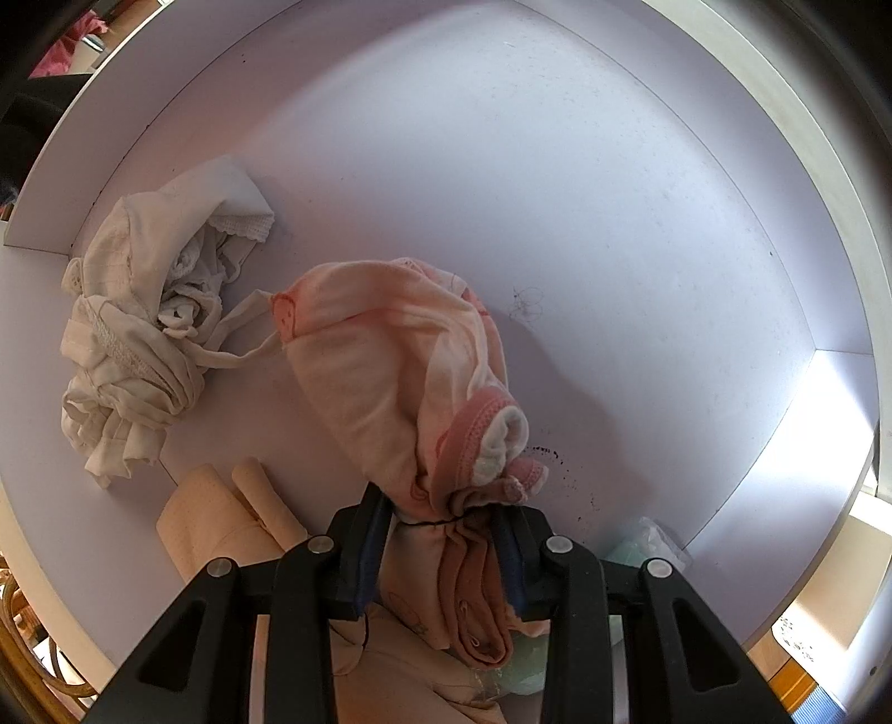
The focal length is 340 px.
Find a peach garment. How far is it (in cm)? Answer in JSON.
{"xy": [394, 353], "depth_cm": 10.6}
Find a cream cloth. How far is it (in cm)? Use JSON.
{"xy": [153, 312], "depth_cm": 11.0}
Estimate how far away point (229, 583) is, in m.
0.061
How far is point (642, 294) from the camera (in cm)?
13.6
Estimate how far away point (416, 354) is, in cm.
10.6
